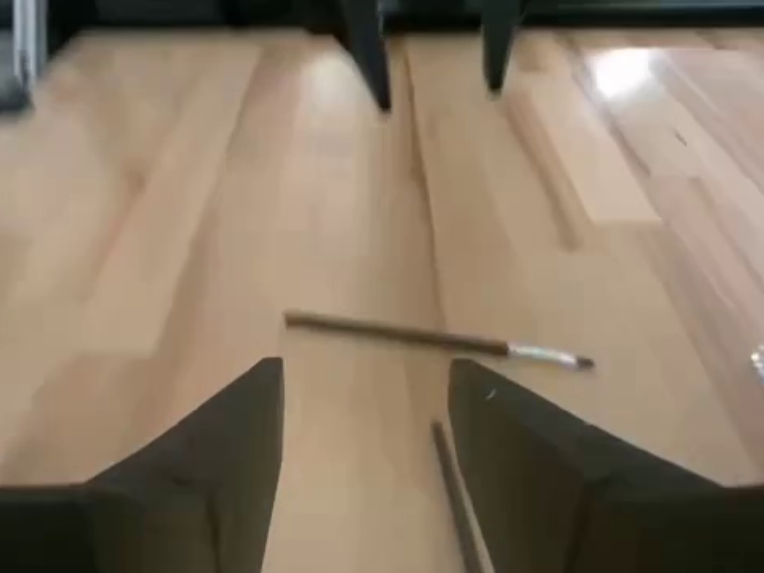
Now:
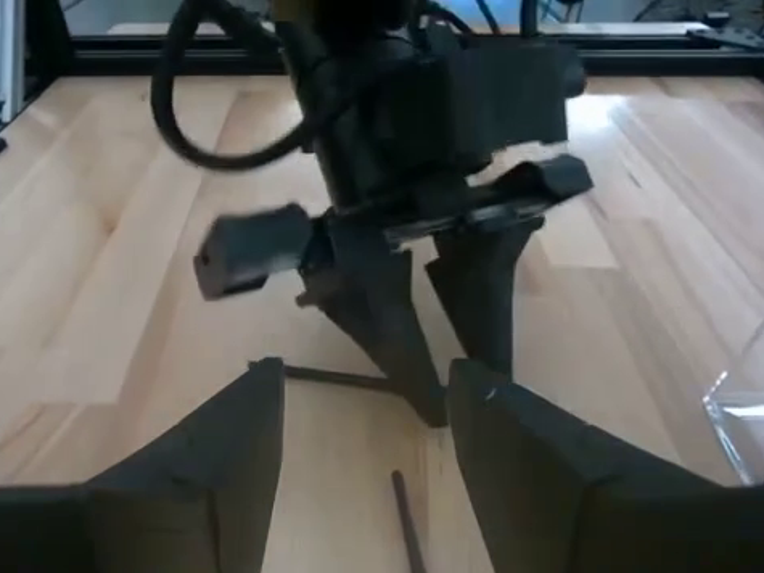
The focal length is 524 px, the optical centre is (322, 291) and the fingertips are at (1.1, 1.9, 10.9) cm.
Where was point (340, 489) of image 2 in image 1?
[378, 439]
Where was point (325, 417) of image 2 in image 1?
[361, 365]
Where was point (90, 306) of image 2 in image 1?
[123, 262]
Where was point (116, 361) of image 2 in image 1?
[152, 315]
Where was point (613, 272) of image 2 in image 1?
[656, 228]
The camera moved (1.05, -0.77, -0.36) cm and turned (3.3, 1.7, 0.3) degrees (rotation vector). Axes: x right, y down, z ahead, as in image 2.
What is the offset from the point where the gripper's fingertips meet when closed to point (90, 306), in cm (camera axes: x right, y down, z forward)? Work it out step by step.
In image 1: (123, 262)
Lens distortion: small, but there's too little parallax to triangulate reliably
Depth by eye ≈ 29.1 cm
Right of the camera = (x − centre x) × depth / focal length = (90 − 322) × 29.1 / 524 = -12.9 cm
Down from the camera = (y − centre y) × depth / focal length = (306 − 291) × 29.1 / 524 = 0.8 cm
Offset = (right, down, depth) − fingertips = (-12.9, 0.8, 29.1) − (1.1, 1.9, 10.9) = (-14.0, -1.1, 18.2) cm
Between the fingers? no
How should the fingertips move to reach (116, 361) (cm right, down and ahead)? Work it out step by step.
In image 1: (152, 315)
Lens distortion: small
With the camera's turn undone = (152, 315) rotated by (-3.3, -1.7, -0.3) degrees = (134, 347)
Disparity in x = 134 − 116 = 18 px
Pixels from centre = 134 − 322 = -188 px
Depth = (focal length × move right − pixels from centre × move ahead) / disparity = (524 × 1.05 − (-188) × (-0.36)) / 18 = (550.2 − 67.68) / 18 = 482.52 / 18 = 26.8 cm
Right of the camera = (x − centre x) × depth / focal length = (116 − 322) × 26.8 / 524 = -10.5 cm
Down from the camera = (y − centre y) × depth / focal length = (361 − 291) × 26.8 / 524 = 3.6 cm
Offset = (right, down, depth) − fingertips = (-10.5, 3.6, 26.8) − (1.1, 1.9, 10.9) = (-11.6, 1.7, 15.9) cm
Between the fingers? no
